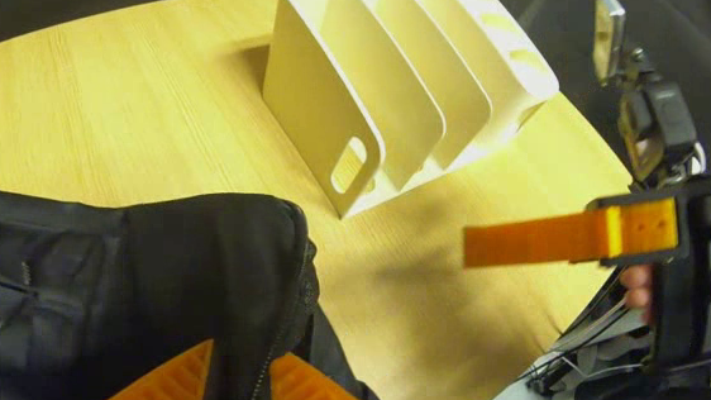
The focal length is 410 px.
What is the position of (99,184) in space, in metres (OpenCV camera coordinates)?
(-0.272, -0.019, 0.370)

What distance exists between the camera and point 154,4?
55.7 centimetres

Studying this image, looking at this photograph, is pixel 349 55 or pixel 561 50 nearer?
pixel 349 55

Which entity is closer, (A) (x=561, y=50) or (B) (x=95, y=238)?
(B) (x=95, y=238)

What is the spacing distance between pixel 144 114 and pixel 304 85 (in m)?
0.205

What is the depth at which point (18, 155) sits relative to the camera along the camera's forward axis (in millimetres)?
347

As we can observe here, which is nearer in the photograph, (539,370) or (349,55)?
(349,55)

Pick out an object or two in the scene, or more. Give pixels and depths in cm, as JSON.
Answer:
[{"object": "soft black zip-up schoolbag", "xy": [92, 296], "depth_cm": 25.9}, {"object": "pale wooden table", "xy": [143, 94], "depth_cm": 45.3}, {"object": "white plastic slotted bookshelf", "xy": [408, 76], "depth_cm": 40.7}]

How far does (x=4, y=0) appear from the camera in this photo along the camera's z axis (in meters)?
0.342

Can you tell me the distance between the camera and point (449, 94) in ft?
1.575

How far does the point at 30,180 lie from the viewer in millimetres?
340

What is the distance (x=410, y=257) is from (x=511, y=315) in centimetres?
16.5

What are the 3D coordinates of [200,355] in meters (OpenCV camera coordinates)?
(-0.049, 0.060, 0.120)

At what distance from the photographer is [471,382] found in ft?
1.328

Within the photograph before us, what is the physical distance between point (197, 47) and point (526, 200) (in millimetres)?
561

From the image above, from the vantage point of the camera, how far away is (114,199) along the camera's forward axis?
36.8 centimetres

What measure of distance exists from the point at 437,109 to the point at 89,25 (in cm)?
54.6

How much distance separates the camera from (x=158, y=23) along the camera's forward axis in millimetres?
535
